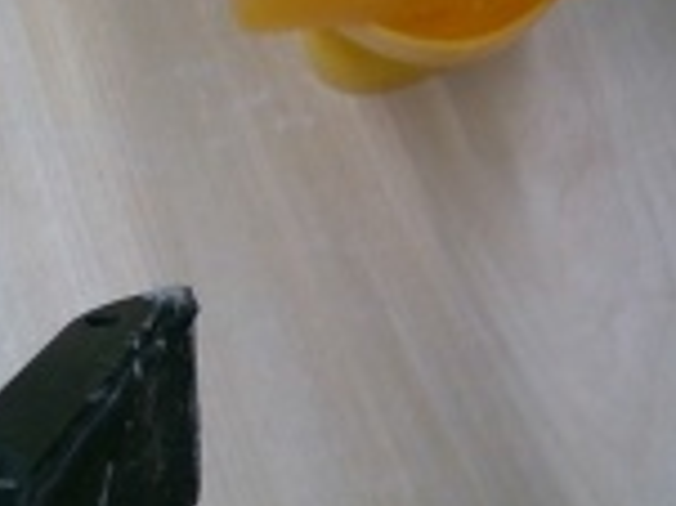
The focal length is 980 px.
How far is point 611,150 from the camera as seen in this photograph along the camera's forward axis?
0.700 ft

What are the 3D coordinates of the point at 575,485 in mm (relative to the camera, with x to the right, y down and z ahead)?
(49, 48, 196)

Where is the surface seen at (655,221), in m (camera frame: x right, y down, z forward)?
(0.070, -0.007, 0.209)

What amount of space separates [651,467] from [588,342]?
0.095ft

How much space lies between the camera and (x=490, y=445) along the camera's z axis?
19.8 centimetres

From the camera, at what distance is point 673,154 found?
21.2 cm

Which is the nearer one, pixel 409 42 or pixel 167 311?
pixel 167 311

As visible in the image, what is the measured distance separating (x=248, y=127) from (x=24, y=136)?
0.157ft

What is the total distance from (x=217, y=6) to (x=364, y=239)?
64 millimetres

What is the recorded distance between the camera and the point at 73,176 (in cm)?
21.5

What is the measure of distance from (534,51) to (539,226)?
0.135 feet

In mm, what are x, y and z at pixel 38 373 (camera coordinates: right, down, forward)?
(-24, 10, 82)

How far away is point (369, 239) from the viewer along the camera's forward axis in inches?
8.26

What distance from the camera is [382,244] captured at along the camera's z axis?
0.687ft

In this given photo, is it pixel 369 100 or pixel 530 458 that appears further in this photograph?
pixel 369 100

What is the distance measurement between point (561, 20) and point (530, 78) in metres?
0.017

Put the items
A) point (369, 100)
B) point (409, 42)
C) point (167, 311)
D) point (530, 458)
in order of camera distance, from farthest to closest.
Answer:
point (369, 100), point (530, 458), point (409, 42), point (167, 311)

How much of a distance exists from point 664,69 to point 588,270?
5.1cm

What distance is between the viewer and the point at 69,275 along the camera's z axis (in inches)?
8.26

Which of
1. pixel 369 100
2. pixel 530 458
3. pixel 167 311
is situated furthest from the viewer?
pixel 369 100

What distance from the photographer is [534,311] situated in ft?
0.672

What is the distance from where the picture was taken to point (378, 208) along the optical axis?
0.694 feet

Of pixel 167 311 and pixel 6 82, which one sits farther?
pixel 6 82
